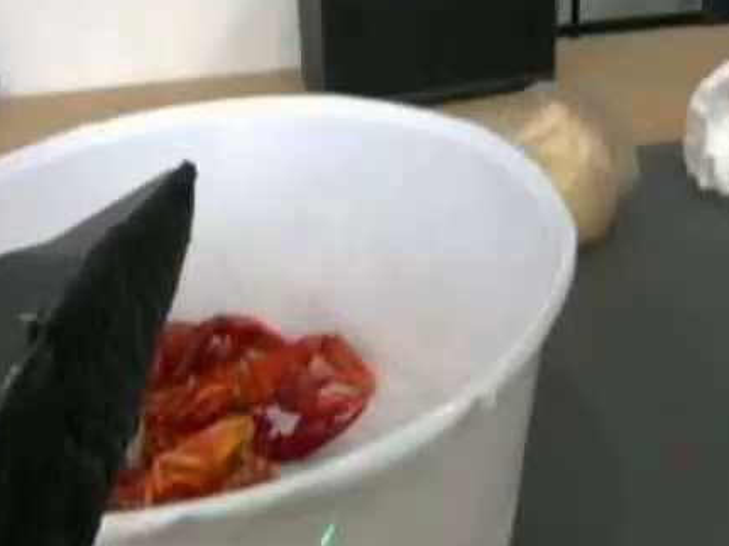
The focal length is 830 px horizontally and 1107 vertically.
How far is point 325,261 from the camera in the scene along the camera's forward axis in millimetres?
355

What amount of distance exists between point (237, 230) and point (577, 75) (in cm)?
44.2

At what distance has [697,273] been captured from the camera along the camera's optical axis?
1.378 ft

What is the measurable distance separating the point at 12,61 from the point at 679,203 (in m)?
0.613

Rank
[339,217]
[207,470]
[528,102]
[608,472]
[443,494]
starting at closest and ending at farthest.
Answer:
1. [443,494]
2. [207,470]
3. [608,472]
4. [339,217]
5. [528,102]

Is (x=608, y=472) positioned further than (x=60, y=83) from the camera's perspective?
No

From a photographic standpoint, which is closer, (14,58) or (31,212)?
(31,212)

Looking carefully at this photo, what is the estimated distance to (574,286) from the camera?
0.420 metres

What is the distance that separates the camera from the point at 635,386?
0.350 m

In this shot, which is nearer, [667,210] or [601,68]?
[667,210]

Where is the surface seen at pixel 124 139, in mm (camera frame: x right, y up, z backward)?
(-97, 42, -346)

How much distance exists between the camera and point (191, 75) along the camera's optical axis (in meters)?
0.801

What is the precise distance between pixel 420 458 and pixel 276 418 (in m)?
0.150

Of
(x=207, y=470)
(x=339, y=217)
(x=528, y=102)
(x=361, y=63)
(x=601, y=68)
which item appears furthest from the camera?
(x=601, y=68)

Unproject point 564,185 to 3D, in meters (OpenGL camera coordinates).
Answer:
(0.108, 0.036, -0.433)

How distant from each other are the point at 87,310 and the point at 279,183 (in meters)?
0.263

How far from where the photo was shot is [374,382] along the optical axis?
34.3cm

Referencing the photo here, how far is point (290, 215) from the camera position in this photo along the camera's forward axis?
14.06 inches

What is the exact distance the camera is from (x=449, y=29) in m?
0.642

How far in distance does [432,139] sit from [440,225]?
26 millimetres

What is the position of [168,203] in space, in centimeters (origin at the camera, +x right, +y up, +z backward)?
(-2.7, 0.7, -11.7)

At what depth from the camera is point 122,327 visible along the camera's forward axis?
0.104 m

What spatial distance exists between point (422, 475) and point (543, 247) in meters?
0.092
